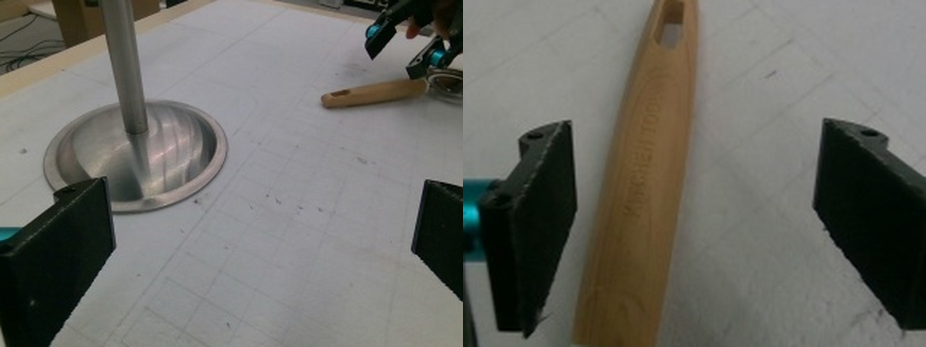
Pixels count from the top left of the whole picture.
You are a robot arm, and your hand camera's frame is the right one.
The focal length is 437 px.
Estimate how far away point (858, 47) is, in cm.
15.5
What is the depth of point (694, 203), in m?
0.135
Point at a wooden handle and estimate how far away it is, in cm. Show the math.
Location: (648, 173)
Edge pixels: (604, 174), (681, 188)
Apparent size = √((681 − 604)² + (188 − 174)²) = 78 px
True size ≈ 2.2 cm
Distance from the camera = focal length × true size ÷ apparent size = 437 × 2.2 ÷ 78 = 12.3 cm
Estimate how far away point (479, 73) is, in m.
0.159
